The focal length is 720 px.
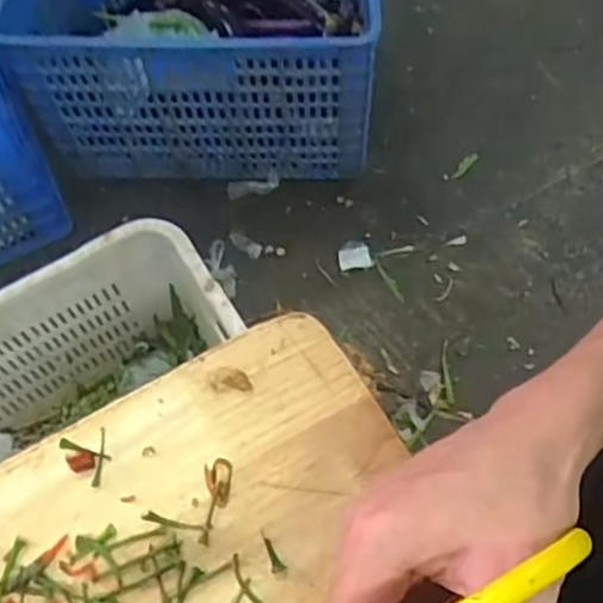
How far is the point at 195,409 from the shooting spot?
1.347 feet

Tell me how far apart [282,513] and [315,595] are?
0.139 ft

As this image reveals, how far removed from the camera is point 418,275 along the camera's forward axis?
1287 mm

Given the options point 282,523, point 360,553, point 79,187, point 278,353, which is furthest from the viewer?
point 79,187

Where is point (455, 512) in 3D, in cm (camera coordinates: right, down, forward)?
(5.6, 7.7, 26.6)

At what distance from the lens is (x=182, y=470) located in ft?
1.301

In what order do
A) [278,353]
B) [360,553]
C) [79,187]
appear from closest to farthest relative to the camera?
1. [360,553]
2. [278,353]
3. [79,187]

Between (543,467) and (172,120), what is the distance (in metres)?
1.105

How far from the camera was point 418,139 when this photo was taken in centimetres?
142.0

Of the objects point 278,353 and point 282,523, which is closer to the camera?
point 282,523

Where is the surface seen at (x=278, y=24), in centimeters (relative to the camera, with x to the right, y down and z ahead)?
(-4.7, -55.7, 142.1)

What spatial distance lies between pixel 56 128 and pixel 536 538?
3.991ft

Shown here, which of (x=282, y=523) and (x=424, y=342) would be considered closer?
(x=282, y=523)

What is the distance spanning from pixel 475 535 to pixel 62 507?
0.756 feet

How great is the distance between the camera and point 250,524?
1.257 ft

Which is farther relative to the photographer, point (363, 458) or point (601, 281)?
point (601, 281)

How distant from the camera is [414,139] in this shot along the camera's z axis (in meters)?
1.423

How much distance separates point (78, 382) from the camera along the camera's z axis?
1184 millimetres

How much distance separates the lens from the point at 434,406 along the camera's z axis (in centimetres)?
118.4

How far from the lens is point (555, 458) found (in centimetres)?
28.0

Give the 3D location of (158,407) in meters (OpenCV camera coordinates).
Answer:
(-0.080, 0.059, 0.412)

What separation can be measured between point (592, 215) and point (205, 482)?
1128 millimetres

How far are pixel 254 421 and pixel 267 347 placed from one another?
4.4 cm
